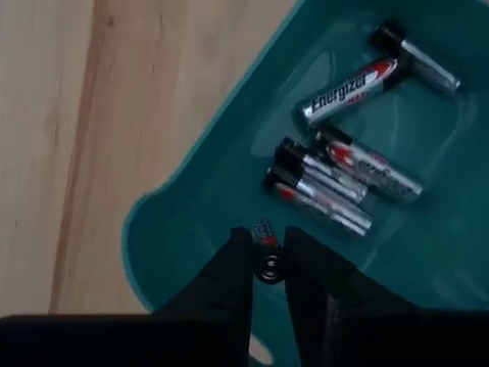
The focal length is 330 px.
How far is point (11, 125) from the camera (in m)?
0.162
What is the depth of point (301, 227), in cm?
15.3
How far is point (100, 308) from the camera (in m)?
0.162
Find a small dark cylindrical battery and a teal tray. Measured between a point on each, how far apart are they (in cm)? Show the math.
Small dark cylindrical battery: pixel (389, 40), depth ≈ 14.2 cm
Teal tray: pixel (450, 248), depth ≈ 12.2 cm
Difference across the image ≈ 8.7 cm
Depth difference = 14.2 − 12.2 = 2.0 cm
Total distance = √(difference across the image² + depth difference²) = √(8.7² + 2.0²) = 8.9 cm
